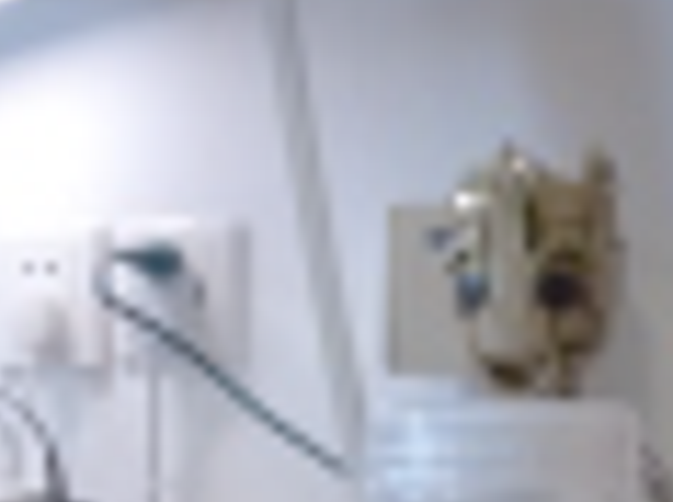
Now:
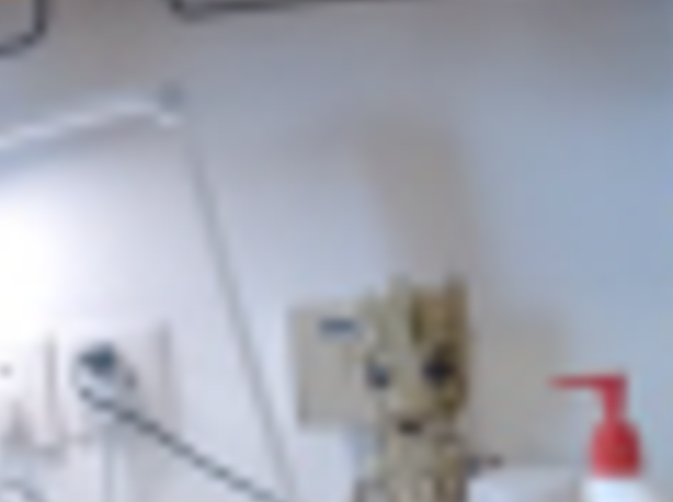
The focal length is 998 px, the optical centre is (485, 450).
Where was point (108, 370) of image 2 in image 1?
[164, 276]
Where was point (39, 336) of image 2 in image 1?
[93, 229]
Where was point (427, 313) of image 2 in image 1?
[549, 206]
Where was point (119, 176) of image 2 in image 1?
[206, 34]
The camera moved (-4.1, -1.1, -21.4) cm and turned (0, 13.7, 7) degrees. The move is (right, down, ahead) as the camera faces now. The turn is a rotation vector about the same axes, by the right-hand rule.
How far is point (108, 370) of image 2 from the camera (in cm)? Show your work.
Match in image 1: (164, 276)
Lens distortion: too large to triangulate
Depth by eye ≈ 70.5 cm
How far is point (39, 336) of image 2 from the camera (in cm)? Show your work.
Match in image 1: (93, 229)
Lens distortion: too large to triangulate
Depth by eye ≈ 70.4 cm
